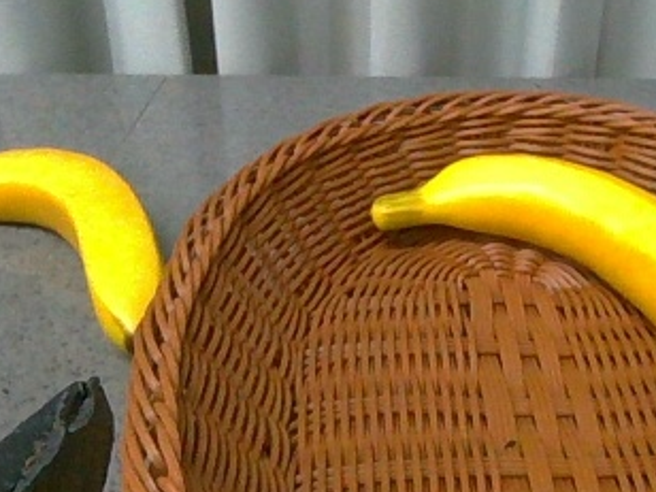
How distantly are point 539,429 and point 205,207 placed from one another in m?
0.147

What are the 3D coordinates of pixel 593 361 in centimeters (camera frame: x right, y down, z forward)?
(10.3, 4.4, 32.7)

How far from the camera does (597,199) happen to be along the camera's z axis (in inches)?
14.09

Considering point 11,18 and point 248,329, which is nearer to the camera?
point 248,329

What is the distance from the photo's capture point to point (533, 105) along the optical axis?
15.72 inches

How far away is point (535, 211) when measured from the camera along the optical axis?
36.9cm

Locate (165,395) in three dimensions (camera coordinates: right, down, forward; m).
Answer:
(-0.044, 0.041, 0.236)

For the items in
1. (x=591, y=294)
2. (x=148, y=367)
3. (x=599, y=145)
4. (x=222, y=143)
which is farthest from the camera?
(x=222, y=143)

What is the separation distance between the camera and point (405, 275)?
37.5 centimetres

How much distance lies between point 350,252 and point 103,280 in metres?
0.108

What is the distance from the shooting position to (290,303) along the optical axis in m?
0.348

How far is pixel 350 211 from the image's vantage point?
38.6cm

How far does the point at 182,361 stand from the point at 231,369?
38 millimetres

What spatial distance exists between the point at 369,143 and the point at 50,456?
31.5 centimetres

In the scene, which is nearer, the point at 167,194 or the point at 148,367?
the point at 148,367

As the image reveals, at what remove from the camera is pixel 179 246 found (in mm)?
303

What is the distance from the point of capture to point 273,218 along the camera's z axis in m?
0.351

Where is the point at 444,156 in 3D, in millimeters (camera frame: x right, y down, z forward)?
(55, -43, 402)

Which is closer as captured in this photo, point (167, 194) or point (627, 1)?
point (167, 194)

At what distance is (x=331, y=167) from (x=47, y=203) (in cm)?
14.0

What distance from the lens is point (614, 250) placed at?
1.131 ft

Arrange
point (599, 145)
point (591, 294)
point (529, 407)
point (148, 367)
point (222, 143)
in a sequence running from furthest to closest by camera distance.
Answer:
point (222, 143)
point (599, 145)
point (591, 294)
point (529, 407)
point (148, 367)

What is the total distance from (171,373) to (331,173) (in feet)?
0.519
